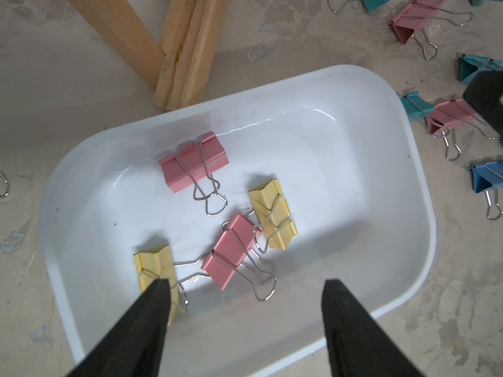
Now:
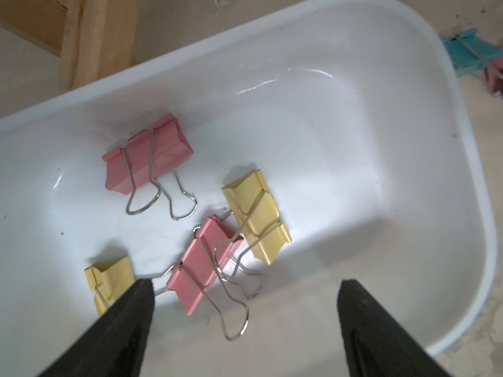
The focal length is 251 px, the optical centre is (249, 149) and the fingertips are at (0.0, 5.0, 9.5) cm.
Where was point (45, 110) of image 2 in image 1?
[145, 124]
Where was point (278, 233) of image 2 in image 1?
[288, 228]
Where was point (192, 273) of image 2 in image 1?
[223, 257]
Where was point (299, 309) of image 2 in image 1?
[304, 289]
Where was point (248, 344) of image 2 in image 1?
[268, 314]
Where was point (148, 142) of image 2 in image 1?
[196, 152]
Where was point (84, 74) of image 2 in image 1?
[181, 99]
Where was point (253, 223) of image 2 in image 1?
[273, 217]
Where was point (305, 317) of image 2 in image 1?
[307, 294]
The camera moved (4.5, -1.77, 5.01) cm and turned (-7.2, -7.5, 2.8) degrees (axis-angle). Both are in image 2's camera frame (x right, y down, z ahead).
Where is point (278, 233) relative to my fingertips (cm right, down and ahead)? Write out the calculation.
Match in image 1: (288, 228)
Lens distortion: small
With the camera's turn undone = (288, 228) rotated by (7.2, 7.5, -2.8) degrees = (324, 193)
Shift in x = 324 − 278 = 46 px
Pixels from centre = 324 − 249 = 75 px
Depth = (focal length × move right − pixels from centre × move ahead) / shift = (251 × 4.5 − 75 × 5.01) / 46 = (1129.5 − 375.75) / 46 = 753.75 / 46 = 16.4 cm
Right of the camera ≈ 1.9 cm
Down from the camera ≈ 5.2 cm
Offset = (right, down, depth) − fingertips = (1.9, 5.2, 16.4) − (0.0, 5.0, 9.5) = (1.9, 0.2, 6.9) cm
Between the fingers? no
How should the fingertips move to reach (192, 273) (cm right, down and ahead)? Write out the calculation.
Match in image 1: (223, 257)
Lens distortion: small
With the camera's turn undone = (223, 257) rotated by (7.2, 7.5, -2.8) degrees = (261, 221)
Shift in x = 261 − 192 = 69 px
Pixels from centre = 261 − 249 = 12 px
Depth = (focal length × move right − pixels from centre × move ahead) / shift = (251 × 4.5 − 12 × 5.01) / 69 = (1129.5 − 60.12) / 69 = 1069.38 / 69 = 15.5 cm
Right of the camera ≈ -3.5 cm
Down from the camera ≈ 7.2 cm
Offset = (right, down, depth) − fingertips = (-3.5, 7.2, 15.5) − (0.0, 5.0, 9.5) = (-3.5, 2.2, 6.0) cm
Between the fingers? no
